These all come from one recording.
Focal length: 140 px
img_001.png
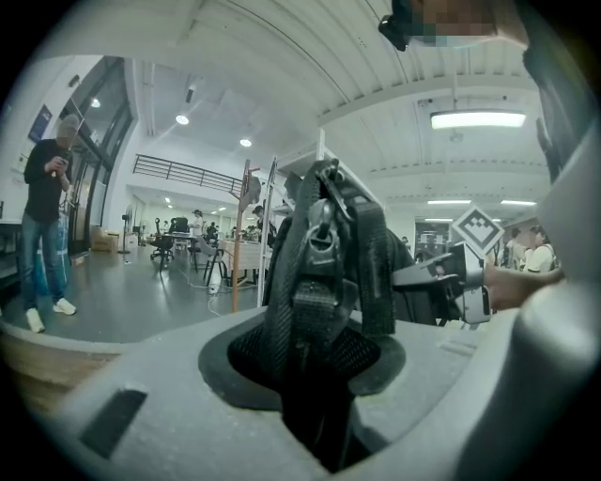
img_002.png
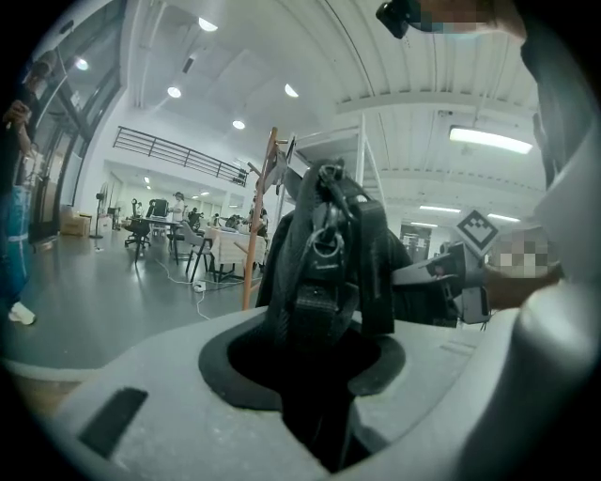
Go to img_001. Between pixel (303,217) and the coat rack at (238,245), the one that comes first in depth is pixel (303,217).
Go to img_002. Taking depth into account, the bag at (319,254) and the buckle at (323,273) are 1.1 centimetres apart.
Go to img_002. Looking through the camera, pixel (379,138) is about 190.9 centimetres away.
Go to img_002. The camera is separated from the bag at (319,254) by 7.3 centimetres.
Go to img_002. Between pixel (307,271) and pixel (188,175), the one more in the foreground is pixel (307,271).
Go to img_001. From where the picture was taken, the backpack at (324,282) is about 7.0 centimetres away.
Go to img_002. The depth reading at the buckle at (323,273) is 7.2 centimetres.
